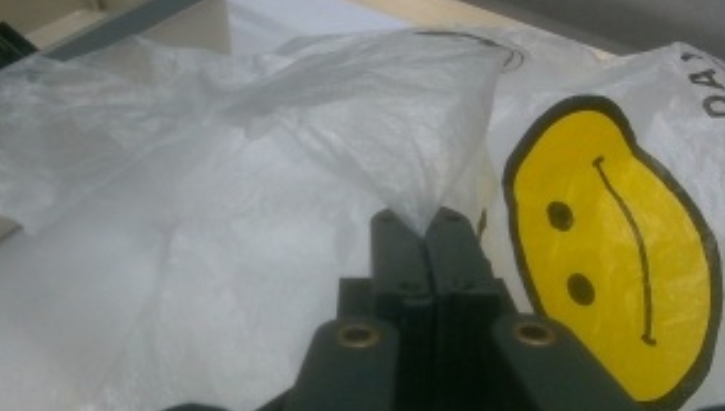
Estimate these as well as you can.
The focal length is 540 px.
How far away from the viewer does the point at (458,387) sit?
3.1 in
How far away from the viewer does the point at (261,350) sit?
9.8 in
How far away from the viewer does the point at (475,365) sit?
3.1 in
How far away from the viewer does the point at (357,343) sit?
2.7 in
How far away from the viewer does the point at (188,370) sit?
9.6 in
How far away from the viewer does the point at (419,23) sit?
18.7 in
